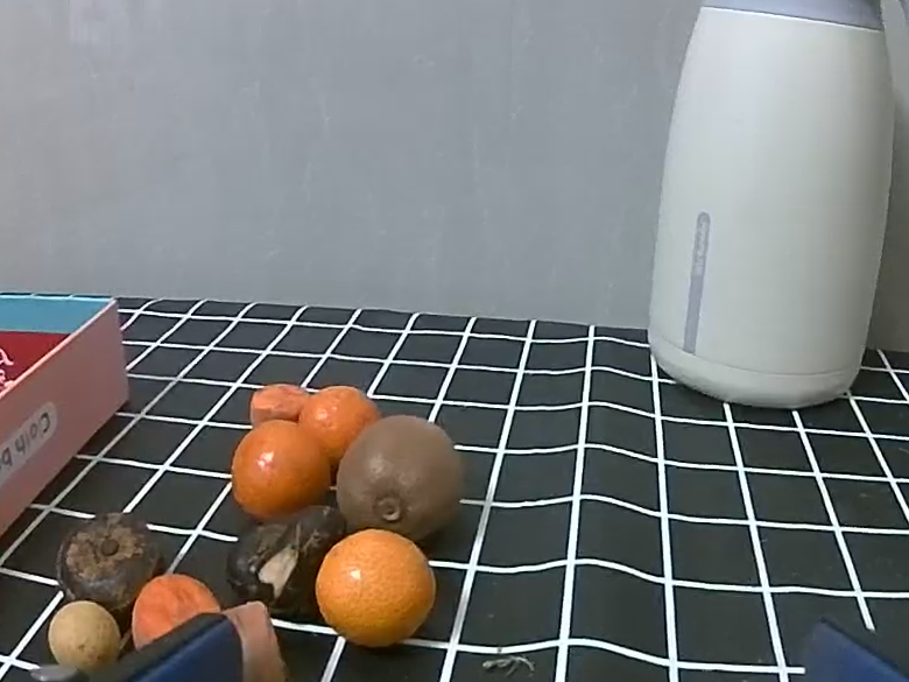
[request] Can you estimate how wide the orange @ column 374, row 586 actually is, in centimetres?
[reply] 3.8 centimetres
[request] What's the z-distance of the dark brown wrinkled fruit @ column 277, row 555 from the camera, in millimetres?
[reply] 291 millimetres
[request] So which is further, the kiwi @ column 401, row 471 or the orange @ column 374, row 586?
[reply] The kiwi
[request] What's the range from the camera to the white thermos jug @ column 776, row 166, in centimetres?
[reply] 41.7 centimetres
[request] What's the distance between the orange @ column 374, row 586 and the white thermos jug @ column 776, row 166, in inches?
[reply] 11.4 inches
